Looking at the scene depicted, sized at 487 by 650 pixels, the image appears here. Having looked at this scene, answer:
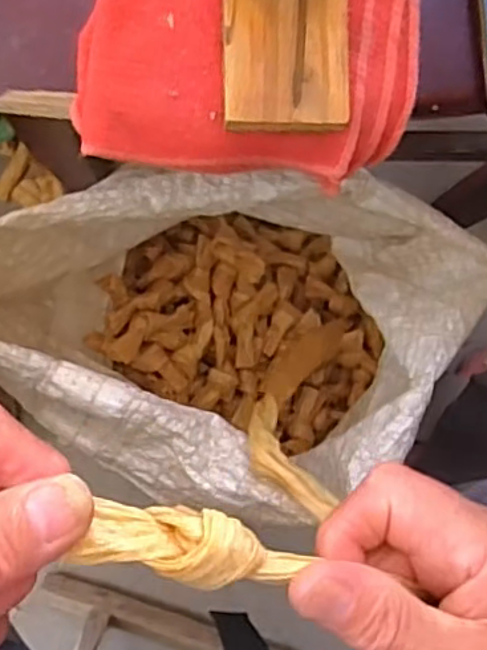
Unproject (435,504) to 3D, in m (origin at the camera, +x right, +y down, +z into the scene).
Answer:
(0.061, 0.057, 0.236)

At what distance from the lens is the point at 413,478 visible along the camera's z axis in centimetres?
24.3

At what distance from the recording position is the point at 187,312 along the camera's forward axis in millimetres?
673

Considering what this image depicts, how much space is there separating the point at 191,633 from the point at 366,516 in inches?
21.66

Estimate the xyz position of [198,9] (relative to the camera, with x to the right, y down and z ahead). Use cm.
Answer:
(-2.2, -15.5, 37.5)

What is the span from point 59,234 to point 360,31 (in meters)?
0.276

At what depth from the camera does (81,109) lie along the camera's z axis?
14.46 inches

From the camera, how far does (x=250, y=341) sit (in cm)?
67.4

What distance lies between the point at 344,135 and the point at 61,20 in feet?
0.495

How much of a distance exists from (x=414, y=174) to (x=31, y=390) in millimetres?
511

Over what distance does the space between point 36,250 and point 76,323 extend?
0.439ft

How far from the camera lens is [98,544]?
215 mm

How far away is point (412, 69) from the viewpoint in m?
0.385

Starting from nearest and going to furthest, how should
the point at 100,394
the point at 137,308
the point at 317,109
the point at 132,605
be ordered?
the point at 317,109 < the point at 100,394 < the point at 137,308 < the point at 132,605

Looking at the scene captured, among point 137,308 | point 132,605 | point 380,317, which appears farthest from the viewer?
point 132,605

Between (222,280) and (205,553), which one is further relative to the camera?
(222,280)

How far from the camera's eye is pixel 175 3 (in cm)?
37.5

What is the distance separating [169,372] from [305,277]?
16.2cm

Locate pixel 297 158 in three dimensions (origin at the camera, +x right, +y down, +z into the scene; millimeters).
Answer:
(28, -86, 391)

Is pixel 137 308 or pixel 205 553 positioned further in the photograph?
pixel 137 308

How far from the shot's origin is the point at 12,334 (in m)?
0.576

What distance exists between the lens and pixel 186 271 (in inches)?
26.64

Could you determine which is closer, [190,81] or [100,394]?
[190,81]
